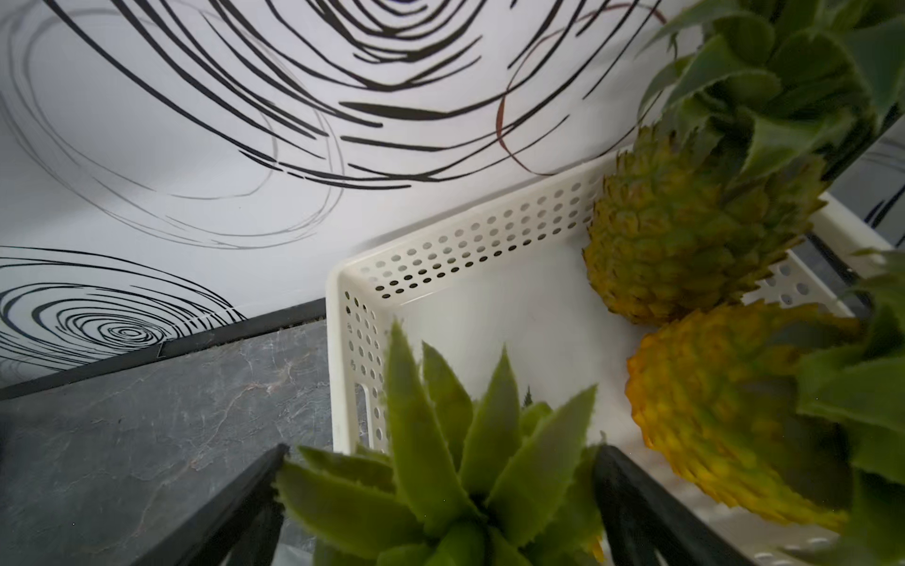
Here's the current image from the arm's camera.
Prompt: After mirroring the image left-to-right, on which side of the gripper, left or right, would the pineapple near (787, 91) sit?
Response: Left.

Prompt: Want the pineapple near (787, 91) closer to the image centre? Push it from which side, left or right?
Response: Right.

